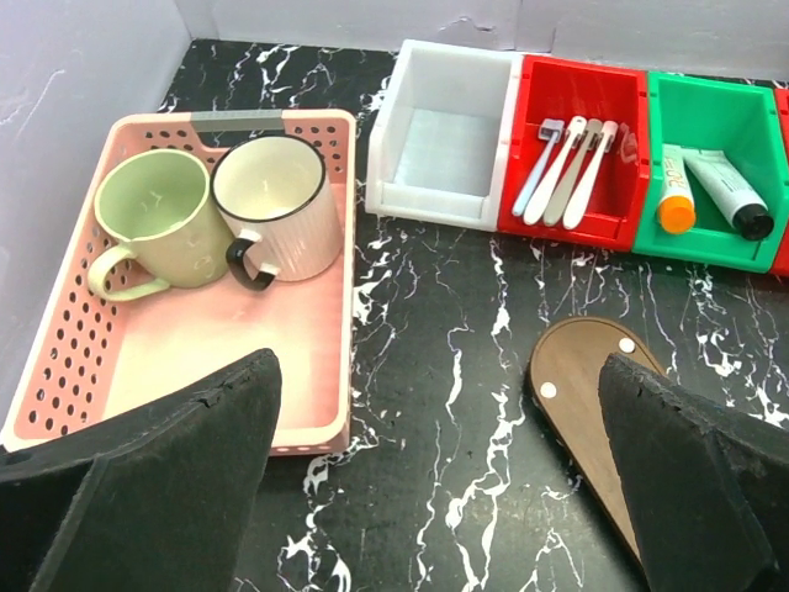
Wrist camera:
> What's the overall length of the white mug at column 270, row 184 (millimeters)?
118 mm
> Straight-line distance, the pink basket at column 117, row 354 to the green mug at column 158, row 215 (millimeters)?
120 mm
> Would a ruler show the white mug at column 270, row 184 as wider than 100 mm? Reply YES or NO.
NO
